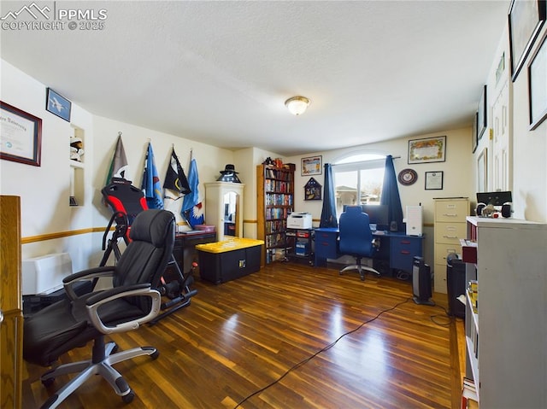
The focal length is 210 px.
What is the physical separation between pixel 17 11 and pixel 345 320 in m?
3.38

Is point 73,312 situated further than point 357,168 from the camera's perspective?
No

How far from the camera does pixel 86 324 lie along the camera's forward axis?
117cm

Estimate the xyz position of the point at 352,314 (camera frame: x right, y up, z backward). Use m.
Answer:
(0.84, -1.17, -2.27)

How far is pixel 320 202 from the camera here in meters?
4.59

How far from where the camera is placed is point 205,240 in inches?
140

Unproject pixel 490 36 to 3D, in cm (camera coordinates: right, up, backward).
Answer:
(146, 114, -145)

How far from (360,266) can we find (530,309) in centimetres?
276

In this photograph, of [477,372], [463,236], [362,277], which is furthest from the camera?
[362,277]

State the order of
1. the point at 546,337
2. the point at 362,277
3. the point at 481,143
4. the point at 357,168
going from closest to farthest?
the point at 546,337
the point at 481,143
the point at 362,277
the point at 357,168

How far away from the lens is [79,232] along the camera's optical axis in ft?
8.11

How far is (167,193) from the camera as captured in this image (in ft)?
11.2

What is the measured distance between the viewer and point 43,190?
203 cm

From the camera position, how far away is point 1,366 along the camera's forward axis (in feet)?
2.88

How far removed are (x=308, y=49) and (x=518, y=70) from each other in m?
1.21

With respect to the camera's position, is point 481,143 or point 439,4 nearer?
point 439,4

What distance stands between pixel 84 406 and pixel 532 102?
9.21ft

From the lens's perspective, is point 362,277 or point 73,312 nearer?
point 73,312

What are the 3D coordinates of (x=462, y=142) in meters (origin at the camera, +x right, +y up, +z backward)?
(2.85, 0.94, -3.23)

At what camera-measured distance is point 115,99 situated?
2312 millimetres

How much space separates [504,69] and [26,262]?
12.7 ft

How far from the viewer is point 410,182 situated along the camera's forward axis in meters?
3.65

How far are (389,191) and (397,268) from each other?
50.9 inches
